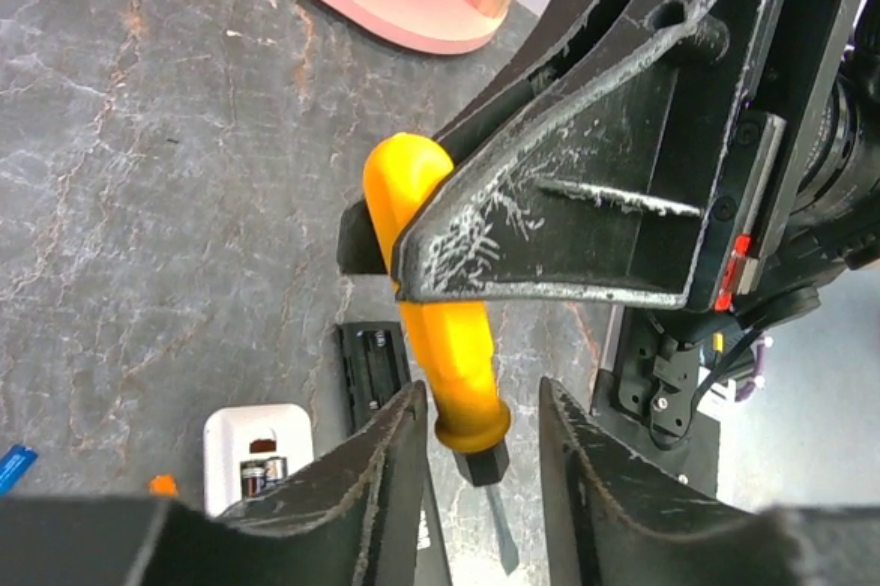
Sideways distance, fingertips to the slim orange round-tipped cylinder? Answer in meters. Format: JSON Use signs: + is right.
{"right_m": -0.006}
